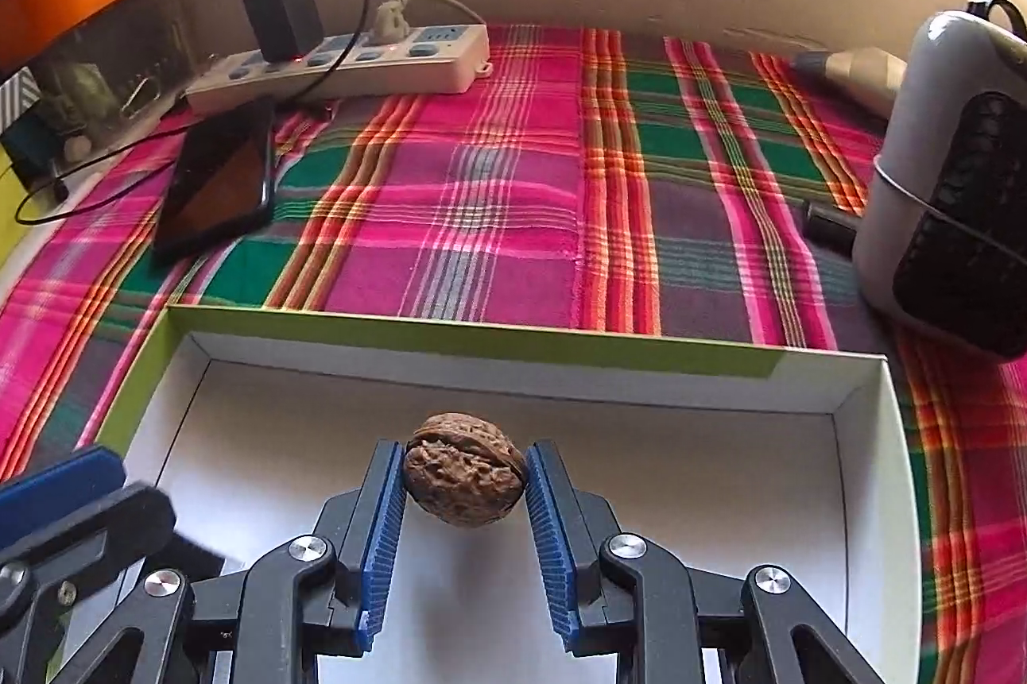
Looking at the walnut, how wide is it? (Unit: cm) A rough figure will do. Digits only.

3

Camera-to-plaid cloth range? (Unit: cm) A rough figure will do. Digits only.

22

